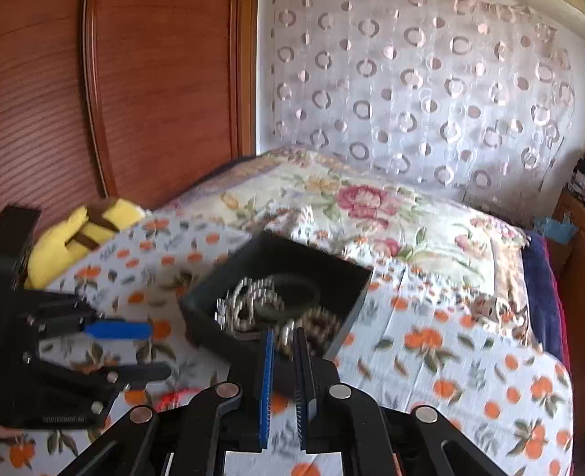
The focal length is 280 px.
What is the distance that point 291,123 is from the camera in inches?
83.76

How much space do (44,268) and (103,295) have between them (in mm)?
274

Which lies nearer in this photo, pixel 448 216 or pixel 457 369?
pixel 457 369

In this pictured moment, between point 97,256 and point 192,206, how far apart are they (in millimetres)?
535

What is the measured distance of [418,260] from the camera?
0.79 meters

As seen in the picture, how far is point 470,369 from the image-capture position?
214 millimetres

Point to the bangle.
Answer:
(298, 290)

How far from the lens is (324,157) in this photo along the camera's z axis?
1.43 metres

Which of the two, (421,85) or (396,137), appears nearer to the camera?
(421,85)

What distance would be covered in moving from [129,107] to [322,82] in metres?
1.52

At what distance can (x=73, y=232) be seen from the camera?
0.48 m

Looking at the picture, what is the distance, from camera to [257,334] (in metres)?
0.24

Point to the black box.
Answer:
(211, 320)

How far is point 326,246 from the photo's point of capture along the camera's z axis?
0.80m

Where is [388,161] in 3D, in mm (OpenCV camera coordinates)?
(708, -574, 1922)

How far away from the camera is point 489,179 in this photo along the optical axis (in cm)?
156.8

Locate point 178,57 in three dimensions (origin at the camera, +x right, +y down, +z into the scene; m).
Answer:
(-0.421, -0.709, 0.843)

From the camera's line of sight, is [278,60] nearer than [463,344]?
No

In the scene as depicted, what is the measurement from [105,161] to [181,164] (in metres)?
0.37
